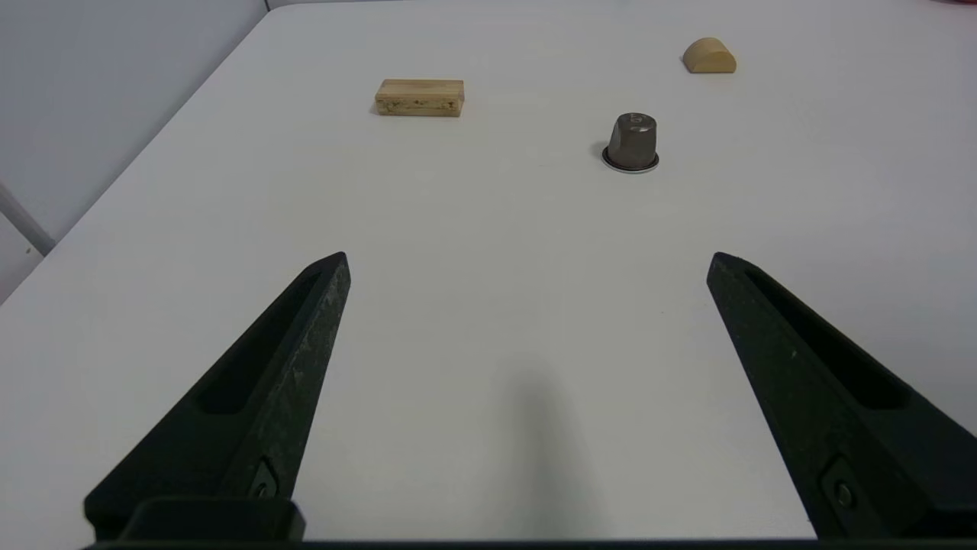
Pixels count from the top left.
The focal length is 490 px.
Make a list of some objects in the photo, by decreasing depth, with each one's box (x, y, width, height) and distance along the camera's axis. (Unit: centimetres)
1. semicircular wooden block: [682, 37, 55, 36], 39.1 cm
2. rectangular wooden block: [375, 79, 89, 38], 35.9 cm
3. gray metallic coffee capsule: [601, 113, 58, 60], 29.7 cm

